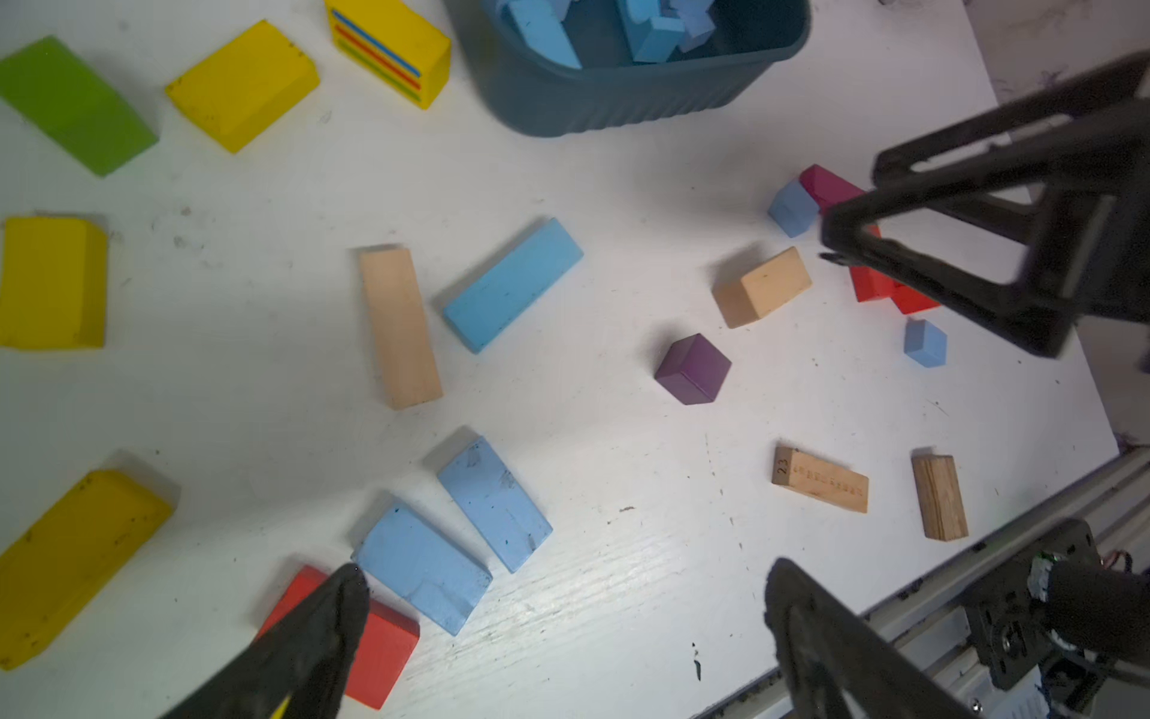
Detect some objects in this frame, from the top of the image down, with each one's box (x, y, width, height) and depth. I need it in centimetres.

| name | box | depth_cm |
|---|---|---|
| dark blue plastic bin | [445, 0, 365, 137] | 21.3 |
| yellow block | [325, 0, 126, 109] | 21.2 |
| blue block | [507, 0, 75, 69] | 24.1 |
| yellow block | [167, 20, 153, 133] | 19.4 |
| blue block | [768, 180, 51, 58] | 31.5 |
| blue block | [444, 219, 139, 135] | 21.9 |
| wooden block | [713, 247, 99, 81] | 27.3 |
| wooden block | [359, 249, 84, 161] | 20.1 |
| purple cube | [655, 334, 76, 70] | 24.0 |
| blue block | [438, 438, 114, 135] | 20.2 |
| wooden block | [772, 446, 97, 67] | 27.3 |
| wooden block | [912, 455, 57, 86] | 31.6 |
| blue block | [353, 503, 139, 133] | 18.6 |
| red block | [257, 565, 162, 145] | 17.8 |

